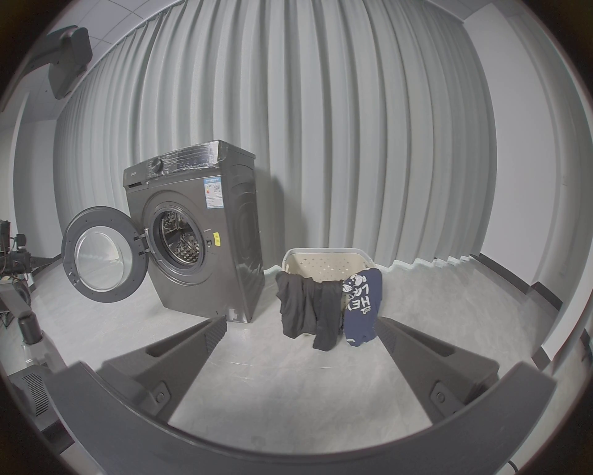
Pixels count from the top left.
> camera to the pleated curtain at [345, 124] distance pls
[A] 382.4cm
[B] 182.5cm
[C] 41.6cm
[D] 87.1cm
D
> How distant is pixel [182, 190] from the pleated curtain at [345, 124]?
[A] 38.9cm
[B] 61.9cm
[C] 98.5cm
C
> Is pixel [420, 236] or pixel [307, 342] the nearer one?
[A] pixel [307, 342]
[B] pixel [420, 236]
A
